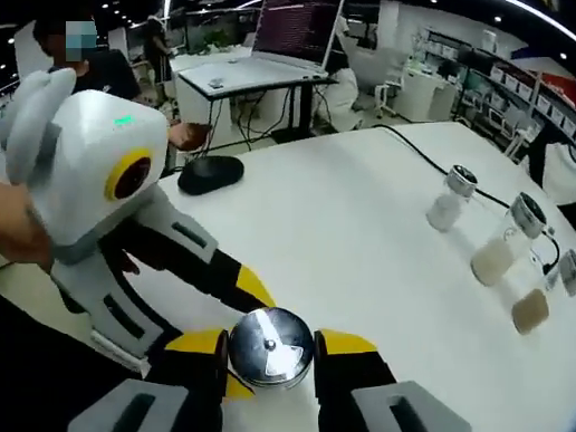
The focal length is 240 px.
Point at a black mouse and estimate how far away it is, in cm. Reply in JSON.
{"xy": [209, 173], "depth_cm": 32.1}
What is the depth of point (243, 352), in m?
0.11
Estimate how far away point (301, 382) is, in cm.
16.0
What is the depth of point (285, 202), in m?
0.31
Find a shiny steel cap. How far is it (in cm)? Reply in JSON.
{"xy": [270, 346], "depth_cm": 10.6}
